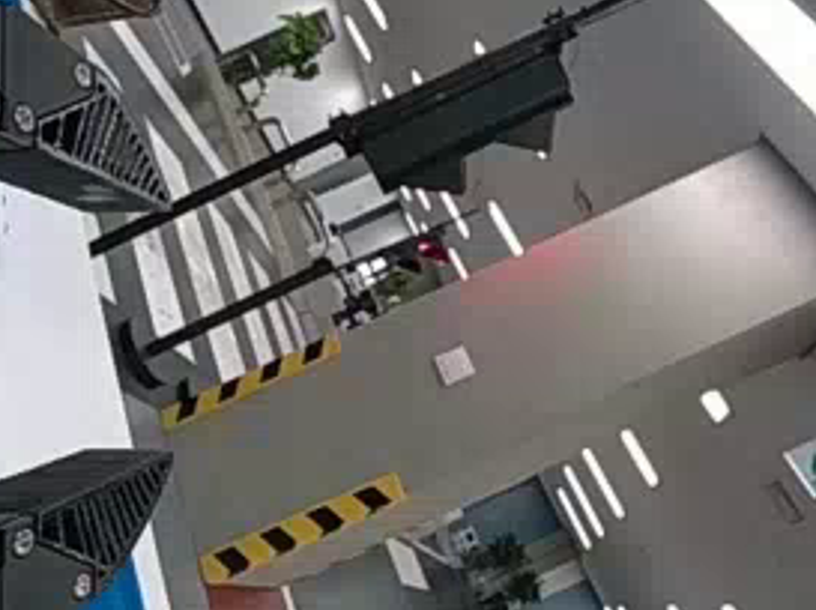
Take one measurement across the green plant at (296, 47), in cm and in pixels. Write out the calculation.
True span: about 65.0 cm
Edges: (291, 74), (303, 16)
Span in pixels = sqrt((303 - 291)^2 + (74 - 16)^2) = 59 px
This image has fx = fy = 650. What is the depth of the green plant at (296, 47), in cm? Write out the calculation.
Depth = focal length * true span / span in pixels = 650 * 65.0 / 59 = 716.1 cm
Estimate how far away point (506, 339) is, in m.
2.49
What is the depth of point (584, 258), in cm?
256.2
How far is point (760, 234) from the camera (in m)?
2.44
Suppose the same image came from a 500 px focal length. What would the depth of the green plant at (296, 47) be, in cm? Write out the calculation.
Depth = focal length * true span / span in pixels = 500 * 65.0 / 59 = 550.8 cm
